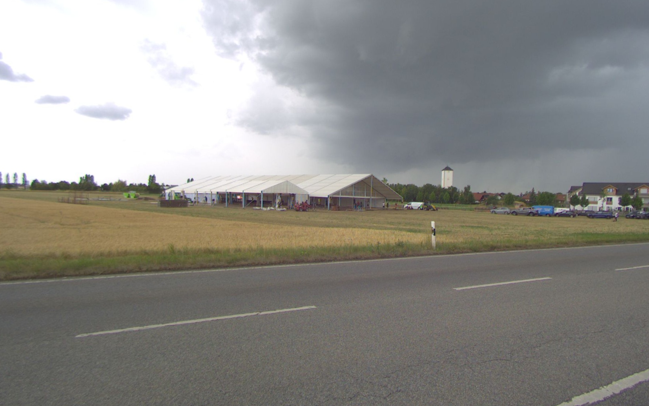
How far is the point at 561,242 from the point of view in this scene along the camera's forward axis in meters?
16.6

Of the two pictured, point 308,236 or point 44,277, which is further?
point 308,236

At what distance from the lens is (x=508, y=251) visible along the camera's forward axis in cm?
1297

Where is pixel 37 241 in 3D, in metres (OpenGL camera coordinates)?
(-8.83, -1.14, -11.96)

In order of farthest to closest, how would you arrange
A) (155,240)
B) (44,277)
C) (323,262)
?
1. (155,240)
2. (323,262)
3. (44,277)

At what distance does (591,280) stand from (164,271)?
899 centimetres

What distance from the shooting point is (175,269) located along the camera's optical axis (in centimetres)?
839

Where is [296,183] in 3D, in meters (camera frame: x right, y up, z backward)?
(-5.50, 3.68, -74.76)

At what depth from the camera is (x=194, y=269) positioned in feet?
28.0

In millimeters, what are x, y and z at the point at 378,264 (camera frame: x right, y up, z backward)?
(1365, -1494, -9698)

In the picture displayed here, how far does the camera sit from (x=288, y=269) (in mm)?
8795

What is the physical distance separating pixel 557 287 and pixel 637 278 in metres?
2.80

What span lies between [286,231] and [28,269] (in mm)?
12078

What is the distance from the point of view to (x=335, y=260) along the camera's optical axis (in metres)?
10.2

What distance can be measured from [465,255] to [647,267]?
14.7 feet

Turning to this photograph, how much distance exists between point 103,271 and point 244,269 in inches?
112

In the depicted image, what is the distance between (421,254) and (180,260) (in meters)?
6.87

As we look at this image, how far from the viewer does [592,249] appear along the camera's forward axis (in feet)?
46.2

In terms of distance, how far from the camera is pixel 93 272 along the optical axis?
7.91 m

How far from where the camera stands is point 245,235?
16298 millimetres

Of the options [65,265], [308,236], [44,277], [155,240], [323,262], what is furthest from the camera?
[308,236]

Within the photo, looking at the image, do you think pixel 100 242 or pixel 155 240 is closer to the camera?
pixel 100 242

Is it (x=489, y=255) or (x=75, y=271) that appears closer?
(x=75, y=271)
